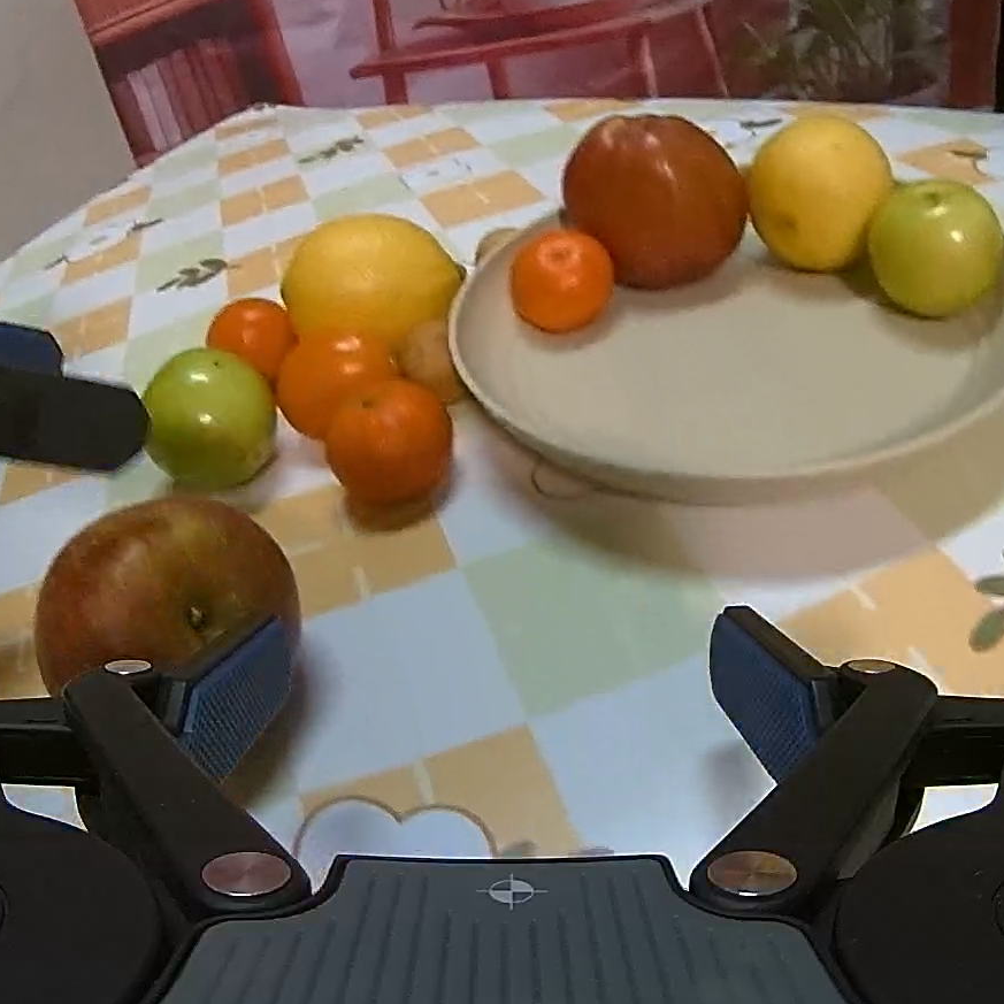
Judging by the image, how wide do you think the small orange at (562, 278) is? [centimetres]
4
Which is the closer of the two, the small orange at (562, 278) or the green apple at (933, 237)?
green apple
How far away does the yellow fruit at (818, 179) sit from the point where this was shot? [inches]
11
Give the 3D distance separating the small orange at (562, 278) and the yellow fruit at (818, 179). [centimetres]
9
